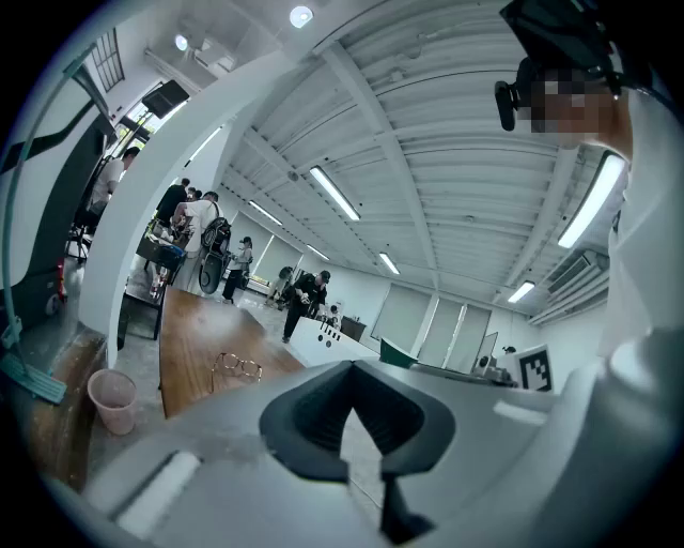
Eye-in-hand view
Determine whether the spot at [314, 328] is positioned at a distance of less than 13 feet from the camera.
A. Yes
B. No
A.
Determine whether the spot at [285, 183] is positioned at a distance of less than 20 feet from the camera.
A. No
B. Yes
B.
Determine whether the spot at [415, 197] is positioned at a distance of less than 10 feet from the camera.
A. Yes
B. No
A.
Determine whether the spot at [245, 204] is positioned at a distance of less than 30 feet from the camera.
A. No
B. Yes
B.
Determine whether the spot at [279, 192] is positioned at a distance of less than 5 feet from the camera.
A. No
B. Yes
A.
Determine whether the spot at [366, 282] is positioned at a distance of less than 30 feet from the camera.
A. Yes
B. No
A.
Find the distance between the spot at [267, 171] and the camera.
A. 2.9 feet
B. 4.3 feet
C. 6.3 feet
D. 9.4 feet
D.
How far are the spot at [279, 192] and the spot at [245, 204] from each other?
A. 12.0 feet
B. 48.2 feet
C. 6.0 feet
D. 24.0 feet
C.
